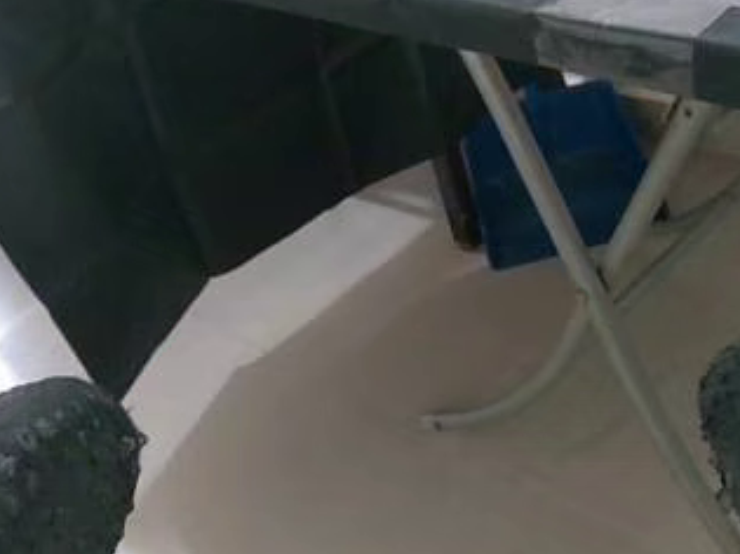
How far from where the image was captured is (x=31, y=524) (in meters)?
0.076

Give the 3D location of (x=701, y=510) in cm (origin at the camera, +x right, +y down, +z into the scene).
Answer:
(30.2, 21.4, 86.7)

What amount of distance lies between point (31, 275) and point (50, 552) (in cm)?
88.8

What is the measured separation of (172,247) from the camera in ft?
3.331

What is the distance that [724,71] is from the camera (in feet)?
0.963

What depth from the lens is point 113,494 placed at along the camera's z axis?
0.095m

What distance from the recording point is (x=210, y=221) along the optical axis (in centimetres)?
100.2

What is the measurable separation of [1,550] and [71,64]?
844mm

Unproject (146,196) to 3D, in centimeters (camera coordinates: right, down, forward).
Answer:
(-22.6, -8.2, 96.3)

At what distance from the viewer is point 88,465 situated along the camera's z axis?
0.290 feet

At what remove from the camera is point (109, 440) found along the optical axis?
0.095 meters

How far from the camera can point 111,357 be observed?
101.8 centimetres

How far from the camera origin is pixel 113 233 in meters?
0.953

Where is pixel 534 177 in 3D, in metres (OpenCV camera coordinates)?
(0.128, -0.079, 0.757)
